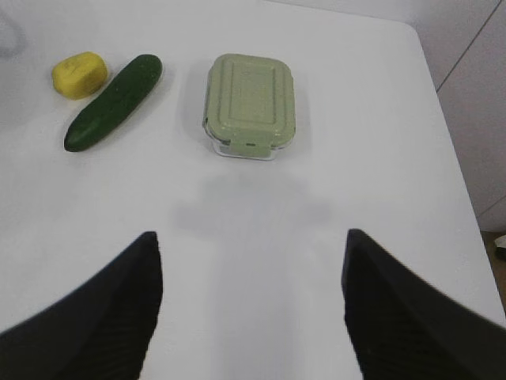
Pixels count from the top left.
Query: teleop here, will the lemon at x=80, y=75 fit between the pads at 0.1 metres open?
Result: yes
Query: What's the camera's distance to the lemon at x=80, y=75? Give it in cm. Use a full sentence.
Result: From the lens, the lemon at x=80, y=75 is about 47.2 centimetres away.
